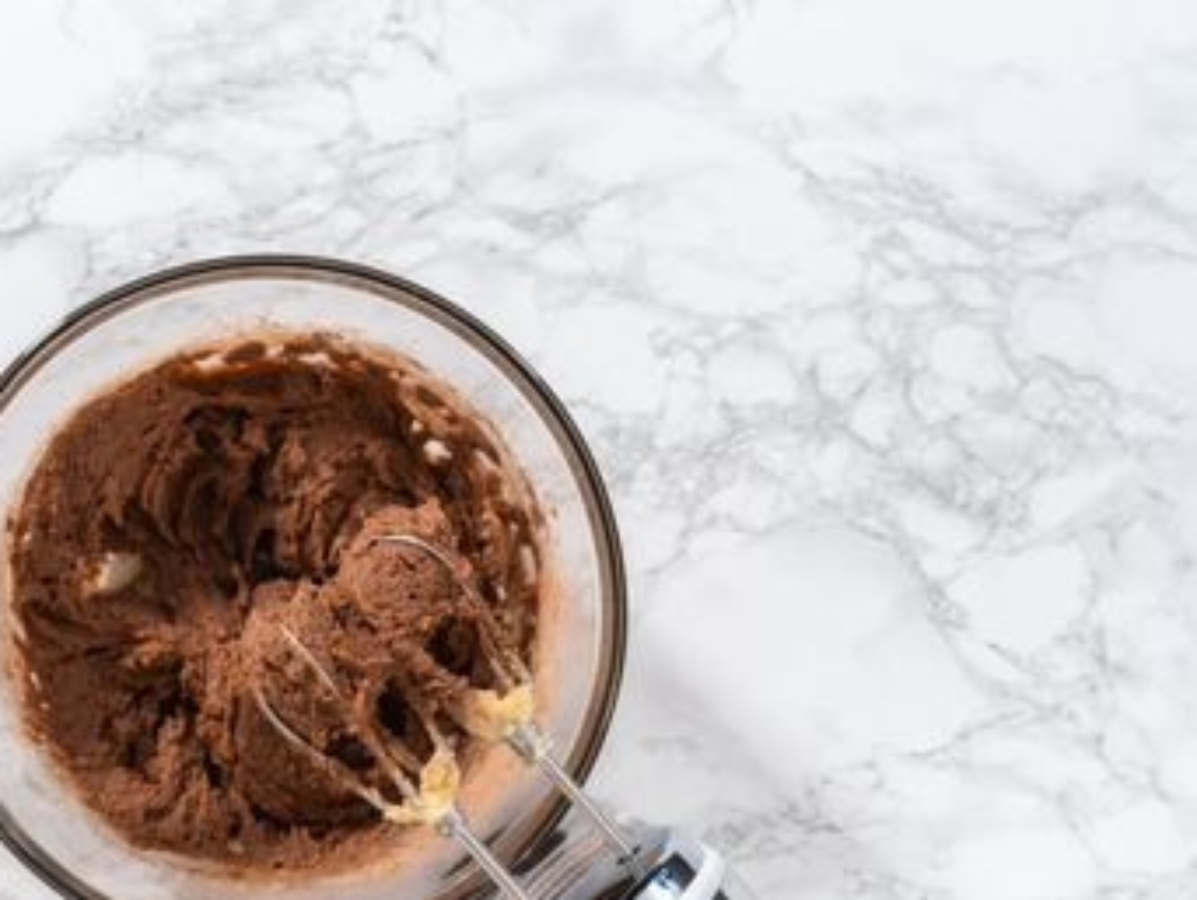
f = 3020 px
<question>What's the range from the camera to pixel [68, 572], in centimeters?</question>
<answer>It's about 111.2 cm away.</answer>
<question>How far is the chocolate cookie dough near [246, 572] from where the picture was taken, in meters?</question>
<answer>1.106 m, roughly.</answer>
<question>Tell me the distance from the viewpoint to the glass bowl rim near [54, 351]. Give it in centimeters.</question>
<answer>Estimated at 107.0 cm.</answer>
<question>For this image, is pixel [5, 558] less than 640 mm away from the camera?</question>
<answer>no</answer>
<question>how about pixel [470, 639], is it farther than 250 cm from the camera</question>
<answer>no</answer>
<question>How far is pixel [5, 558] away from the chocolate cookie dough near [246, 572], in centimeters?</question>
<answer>Just about 8.8 cm.</answer>
